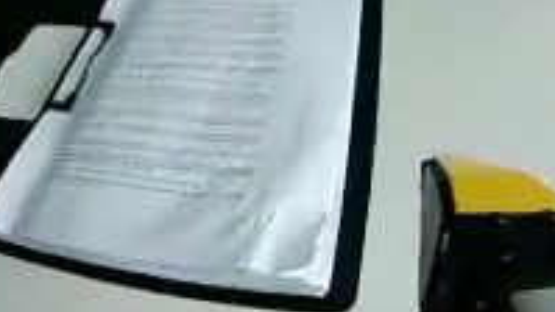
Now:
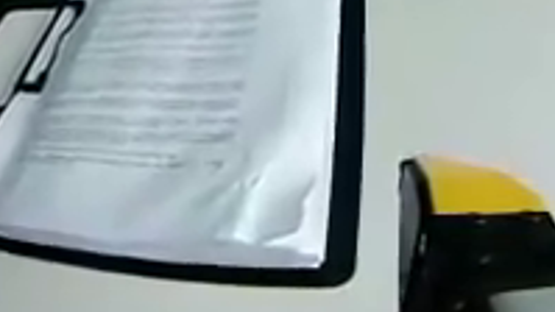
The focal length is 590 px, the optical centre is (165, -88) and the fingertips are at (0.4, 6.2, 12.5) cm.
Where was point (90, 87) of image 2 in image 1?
[118, 112]
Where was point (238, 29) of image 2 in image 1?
[262, 66]
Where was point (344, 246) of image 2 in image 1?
[347, 279]
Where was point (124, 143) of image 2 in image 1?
[150, 169]
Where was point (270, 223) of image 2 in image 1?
[283, 256]
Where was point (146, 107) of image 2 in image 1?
[172, 136]
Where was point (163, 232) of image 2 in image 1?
[185, 256]
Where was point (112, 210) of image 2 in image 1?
[138, 232]
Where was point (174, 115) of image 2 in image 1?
[199, 146]
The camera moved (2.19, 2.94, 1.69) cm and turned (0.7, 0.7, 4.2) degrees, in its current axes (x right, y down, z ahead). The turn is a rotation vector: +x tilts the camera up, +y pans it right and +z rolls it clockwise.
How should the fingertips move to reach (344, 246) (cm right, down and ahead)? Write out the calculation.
Match in image 1: (347, 279)
Lens distortion: too large to triangulate
Depth by eye ≈ 22.9 cm
Right of the camera ≈ 8.2 cm
Down from the camera ≈ 15.3 cm
Offset = (right, down, depth) - fingertips = (8.2, 15.3, 22.9) - (0.4, 6.2, 12.5) = (7.8, 9.1, 10.4) cm
Between the fingers? no
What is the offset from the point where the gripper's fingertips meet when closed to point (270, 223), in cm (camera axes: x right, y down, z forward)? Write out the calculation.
Match in image 1: (283, 256)
Lens distortion: too large to triangulate
Depth by eye ≈ 24.0 cm
Right of the camera ≈ 4.8 cm
Down from the camera ≈ 14.3 cm
Offset = (right, down, depth) - fingertips = (4.8, 14.3, 24.0) - (0.4, 6.2, 12.5) = (4.4, 8.1, 11.5) cm
Between the fingers? no
